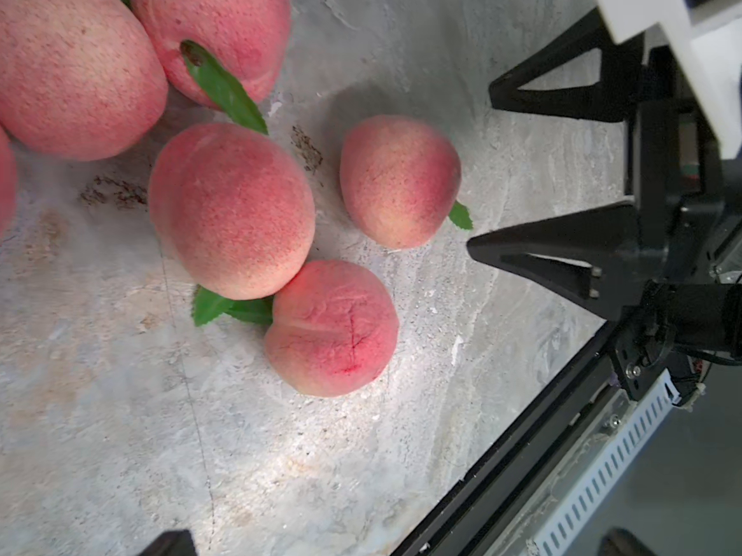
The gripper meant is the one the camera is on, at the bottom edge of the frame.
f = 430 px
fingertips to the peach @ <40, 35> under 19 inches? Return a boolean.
true
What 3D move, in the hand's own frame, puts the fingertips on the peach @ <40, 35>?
5.2 inches to the left, then 4.0 inches up, then 5.0 inches forward
